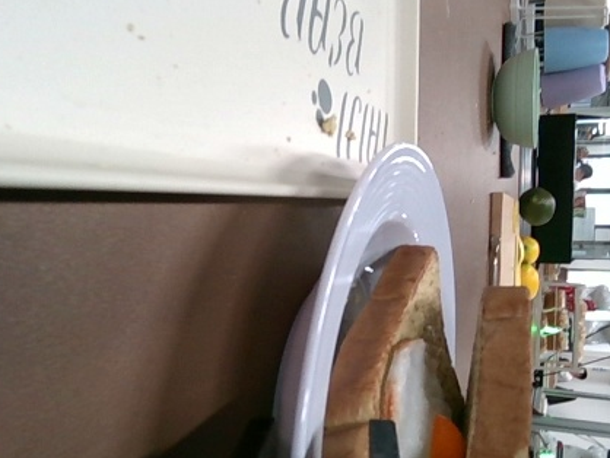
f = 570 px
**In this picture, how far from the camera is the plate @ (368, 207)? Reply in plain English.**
From where the picture was taken, the plate @ (368, 207) is about 7.3 inches away.

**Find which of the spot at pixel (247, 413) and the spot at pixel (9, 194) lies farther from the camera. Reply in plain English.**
Given the spot at pixel (247, 413) and the spot at pixel (9, 194), the farther one from the lens is the spot at pixel (247, 413).

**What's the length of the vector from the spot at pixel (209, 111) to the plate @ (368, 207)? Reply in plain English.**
From the spot at pixel (209, 111) to the plate @ (368, 207) it is 2.4 inches.

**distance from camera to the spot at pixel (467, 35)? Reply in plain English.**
Measured from the camera, the spot at pixel (467, 35) is 21.8 inches away.

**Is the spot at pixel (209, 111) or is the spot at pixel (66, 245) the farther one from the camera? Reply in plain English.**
Of the pair the spot at pixel (209, 111) and the spot at pixel (66, 245), the one farther out is the spot at pixel (209, 111).

